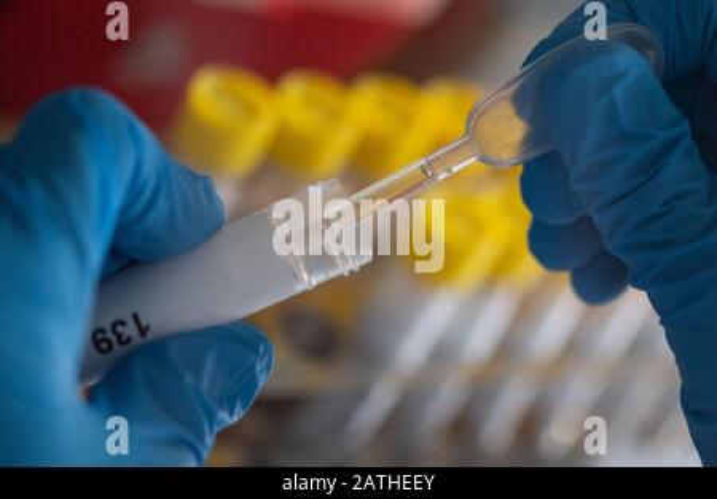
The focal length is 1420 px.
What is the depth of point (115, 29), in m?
0.392
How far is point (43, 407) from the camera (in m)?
0.208
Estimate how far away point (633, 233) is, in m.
0.249
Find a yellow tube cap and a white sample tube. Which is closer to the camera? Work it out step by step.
Yellow tube cap: at (225, 120), depth ~ 35.7 cm
White sample tube: at (209, 286), depth ~ 23.6 cm
Compare the depths: 23.6 < 35.7
Answer: white sample tube
